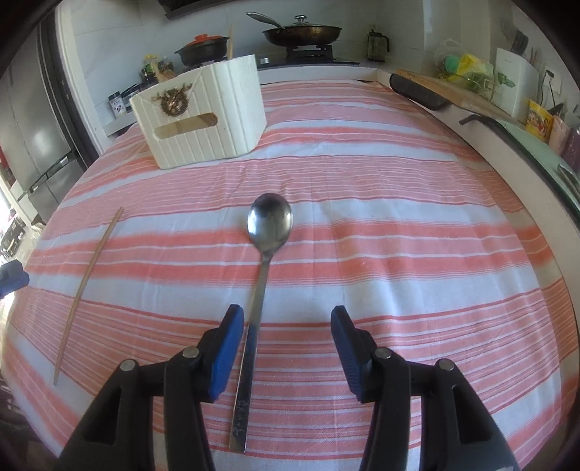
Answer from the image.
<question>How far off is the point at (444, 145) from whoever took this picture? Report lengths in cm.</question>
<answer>24.8 centimetres.</answer>
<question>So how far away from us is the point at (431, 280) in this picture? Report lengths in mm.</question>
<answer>133 millimetres.</answer>
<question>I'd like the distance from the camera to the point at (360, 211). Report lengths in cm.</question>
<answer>17.9 centimetres.</answer>
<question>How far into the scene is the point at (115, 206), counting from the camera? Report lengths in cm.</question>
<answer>24.3 centimetres.</answer>
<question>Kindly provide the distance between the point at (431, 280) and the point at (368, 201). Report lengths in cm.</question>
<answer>8.8 centimetres.</answer>
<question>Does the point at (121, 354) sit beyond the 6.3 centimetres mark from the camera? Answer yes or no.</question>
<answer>Yes.</answer>
